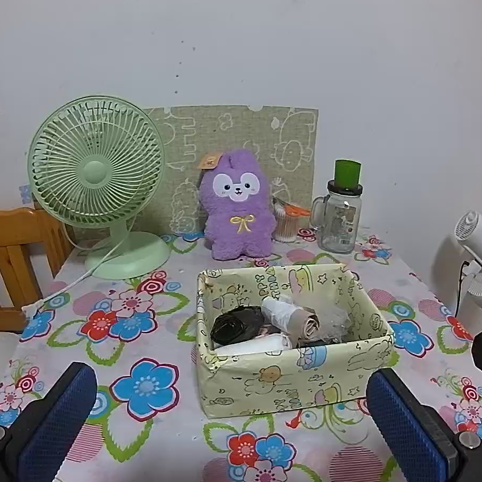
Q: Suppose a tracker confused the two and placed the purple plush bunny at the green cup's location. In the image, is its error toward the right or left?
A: right
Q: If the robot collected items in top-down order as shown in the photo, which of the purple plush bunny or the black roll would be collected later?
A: the black roll
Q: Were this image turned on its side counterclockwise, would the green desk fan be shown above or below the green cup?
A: below
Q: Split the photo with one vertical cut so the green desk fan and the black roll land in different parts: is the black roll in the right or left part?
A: right
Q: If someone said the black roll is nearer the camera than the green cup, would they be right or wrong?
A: right
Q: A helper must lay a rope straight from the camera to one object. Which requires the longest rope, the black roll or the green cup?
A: the green cup
